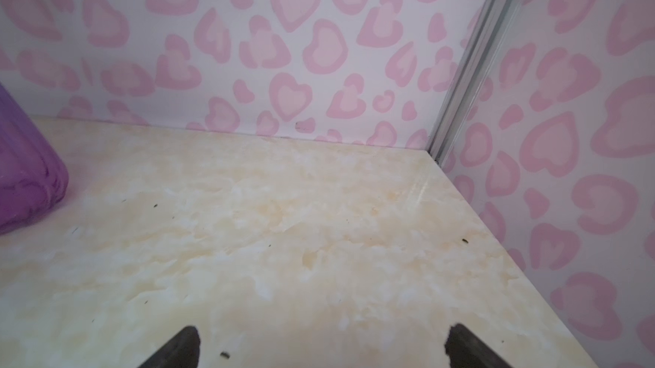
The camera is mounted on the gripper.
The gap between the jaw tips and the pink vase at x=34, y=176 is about 29.4 centimeters.
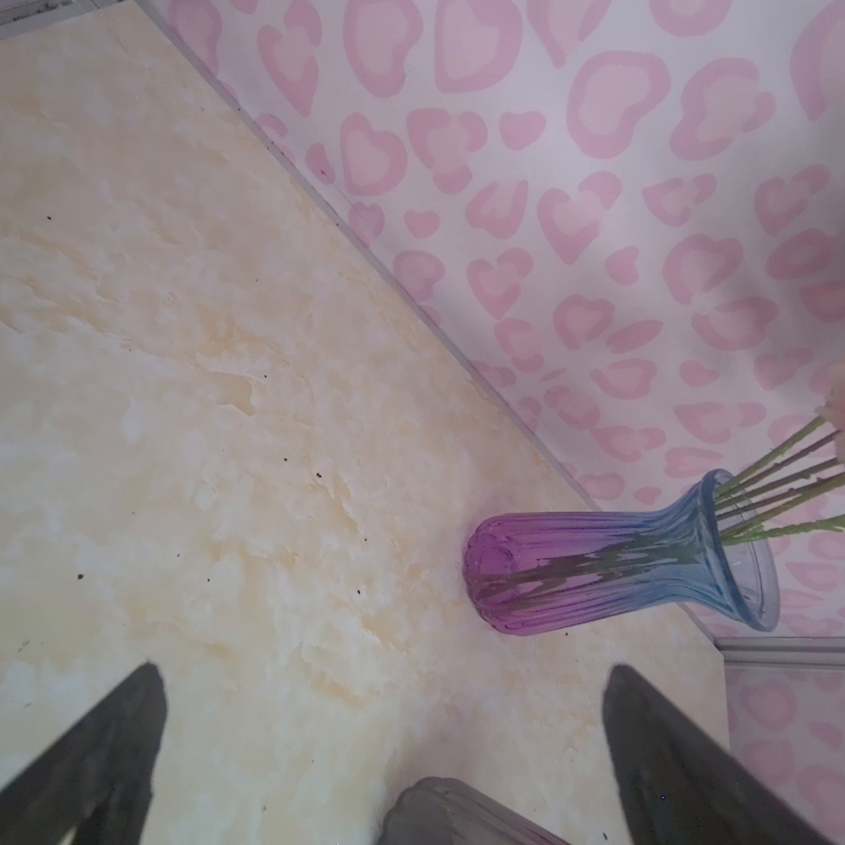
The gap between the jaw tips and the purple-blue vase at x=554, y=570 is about 34.5 centimeters.
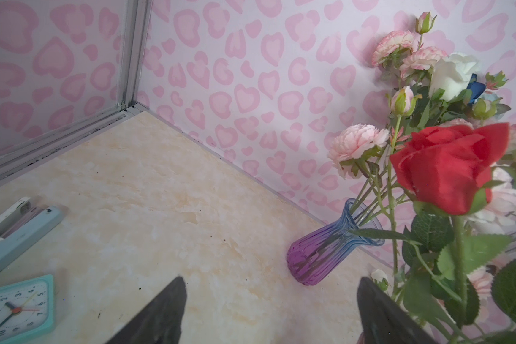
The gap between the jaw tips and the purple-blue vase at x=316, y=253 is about 39.6 centimeters.
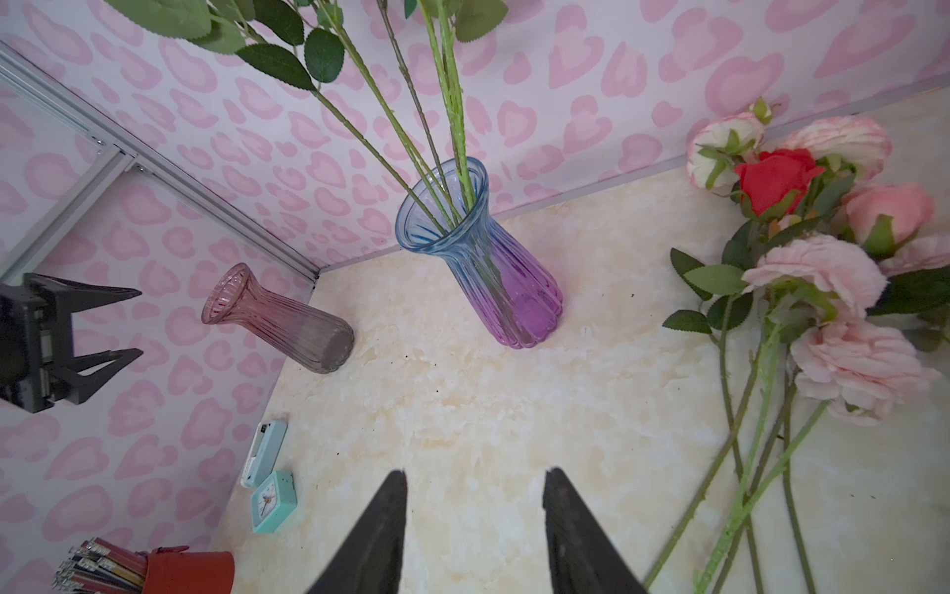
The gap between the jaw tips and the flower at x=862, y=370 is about 31.1 centimeters.
